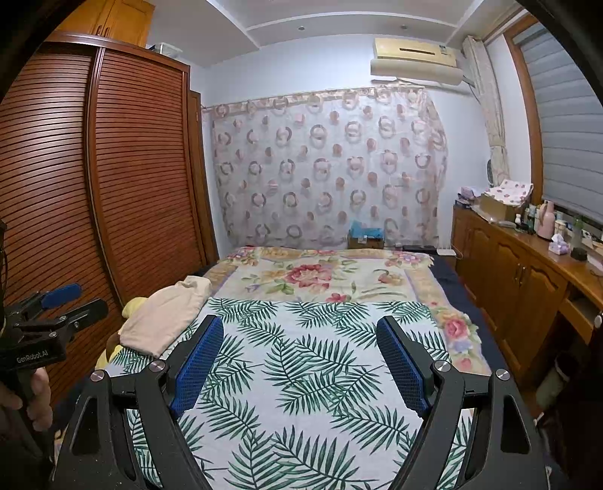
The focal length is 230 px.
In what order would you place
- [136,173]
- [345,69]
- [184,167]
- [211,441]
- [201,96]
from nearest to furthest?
[211,441]
[136,173]
[184,167]
[345,69]
[201,96]

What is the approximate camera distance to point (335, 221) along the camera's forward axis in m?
2.08

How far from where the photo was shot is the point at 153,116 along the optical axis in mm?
863

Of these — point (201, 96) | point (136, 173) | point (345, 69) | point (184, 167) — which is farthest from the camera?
point (201, 96)

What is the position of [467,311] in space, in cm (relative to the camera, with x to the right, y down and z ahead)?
(65.6, 21.5, 74.7)

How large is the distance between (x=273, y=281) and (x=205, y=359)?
1.08 meters

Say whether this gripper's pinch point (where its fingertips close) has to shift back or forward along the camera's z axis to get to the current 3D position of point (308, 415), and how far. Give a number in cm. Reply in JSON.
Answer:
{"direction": "forward", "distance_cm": 8.4}

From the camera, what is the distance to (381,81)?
1.55 m

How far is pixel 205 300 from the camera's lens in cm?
47.4

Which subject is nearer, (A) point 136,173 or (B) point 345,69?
(A) point 136,173

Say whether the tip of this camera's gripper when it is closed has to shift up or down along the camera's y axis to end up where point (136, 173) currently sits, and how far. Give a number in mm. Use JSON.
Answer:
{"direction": "up", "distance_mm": 430}

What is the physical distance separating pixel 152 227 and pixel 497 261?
2039 millimetres

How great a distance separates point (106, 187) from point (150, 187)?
0.28 metres

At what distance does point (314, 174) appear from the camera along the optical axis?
1.99 m

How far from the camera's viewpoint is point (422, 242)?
1.95m

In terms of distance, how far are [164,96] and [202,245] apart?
0.96 m

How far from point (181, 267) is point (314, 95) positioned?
175.8 cm

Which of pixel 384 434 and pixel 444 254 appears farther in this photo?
pixel 444 254

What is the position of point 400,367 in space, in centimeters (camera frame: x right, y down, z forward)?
(4.0, 4.4, 8.2)

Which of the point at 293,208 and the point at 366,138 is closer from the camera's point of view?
the point at 366,138

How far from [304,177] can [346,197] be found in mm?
411

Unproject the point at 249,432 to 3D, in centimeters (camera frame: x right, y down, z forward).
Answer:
(-5.6, 18.4, 19.2)

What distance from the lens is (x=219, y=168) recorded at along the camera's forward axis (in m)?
2.11

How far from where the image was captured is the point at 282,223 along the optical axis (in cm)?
218.4

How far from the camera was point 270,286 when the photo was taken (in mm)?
1100

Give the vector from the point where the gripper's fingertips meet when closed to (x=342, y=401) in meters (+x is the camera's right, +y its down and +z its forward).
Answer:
(0.044, 0.126, 0.098)

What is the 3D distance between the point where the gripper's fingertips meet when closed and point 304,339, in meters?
0.23
